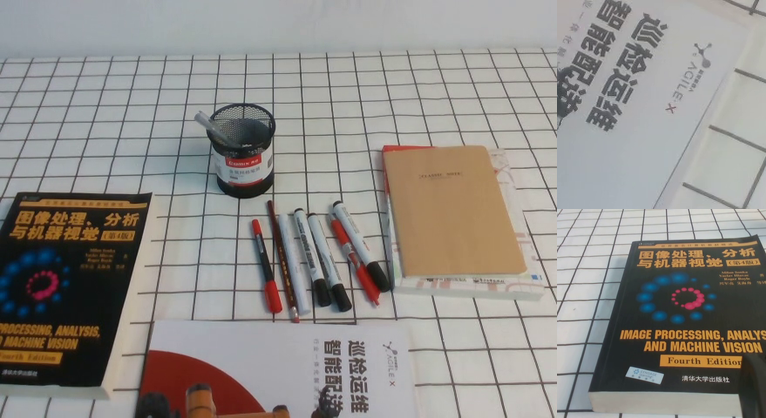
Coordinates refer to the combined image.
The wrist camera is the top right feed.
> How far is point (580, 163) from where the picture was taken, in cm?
37.4cm
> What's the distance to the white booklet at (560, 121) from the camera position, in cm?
38.3cm
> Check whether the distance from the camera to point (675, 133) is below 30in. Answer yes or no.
Yes
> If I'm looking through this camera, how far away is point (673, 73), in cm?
38.3cm
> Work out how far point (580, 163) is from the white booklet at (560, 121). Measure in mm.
30mm
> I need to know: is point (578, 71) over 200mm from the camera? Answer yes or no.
Yes
